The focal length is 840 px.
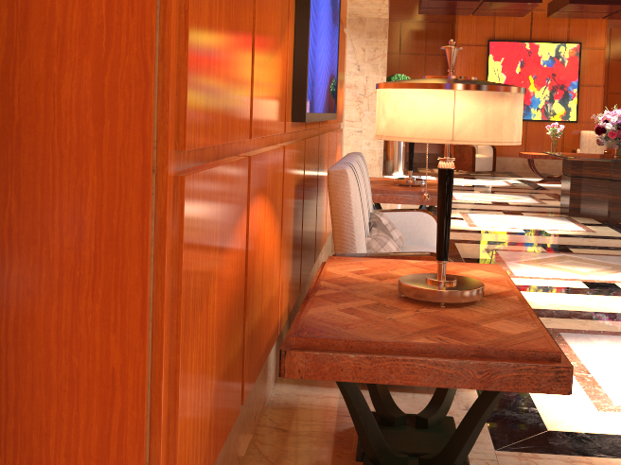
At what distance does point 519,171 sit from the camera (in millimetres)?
18278

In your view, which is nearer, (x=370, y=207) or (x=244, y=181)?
(x=244, y=181)

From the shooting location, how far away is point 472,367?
2095 mm

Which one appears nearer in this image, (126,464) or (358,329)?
(126,464)

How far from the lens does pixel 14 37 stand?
159 centimetres

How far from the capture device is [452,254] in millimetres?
7155

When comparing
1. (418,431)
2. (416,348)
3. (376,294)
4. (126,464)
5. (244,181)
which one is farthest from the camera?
(418,431)

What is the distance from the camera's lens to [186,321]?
175cm

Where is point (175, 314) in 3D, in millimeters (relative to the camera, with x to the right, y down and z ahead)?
(-271, 163, 1713)

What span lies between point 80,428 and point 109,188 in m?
0.47

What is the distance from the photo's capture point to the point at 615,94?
19.9m

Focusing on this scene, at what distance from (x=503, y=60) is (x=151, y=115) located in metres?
17.3

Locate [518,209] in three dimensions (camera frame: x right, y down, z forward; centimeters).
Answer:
(270, -30, 1085)

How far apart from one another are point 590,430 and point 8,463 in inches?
89.9

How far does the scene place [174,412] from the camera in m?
1.74

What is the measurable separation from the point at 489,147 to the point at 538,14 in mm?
3141

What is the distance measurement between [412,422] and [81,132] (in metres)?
1.82

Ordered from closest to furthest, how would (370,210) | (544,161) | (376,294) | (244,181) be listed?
1. (244,181)
2. (376,294)
3. (370,210)
4. (544,161)

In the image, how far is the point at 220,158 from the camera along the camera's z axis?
211 centimetres

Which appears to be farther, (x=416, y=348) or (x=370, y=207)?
(x=370, y=207)

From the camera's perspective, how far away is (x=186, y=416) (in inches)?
71.5

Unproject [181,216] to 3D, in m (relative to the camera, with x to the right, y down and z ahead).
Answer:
(-0.26, -0.03, 1.68)

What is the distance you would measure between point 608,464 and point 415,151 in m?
17.9
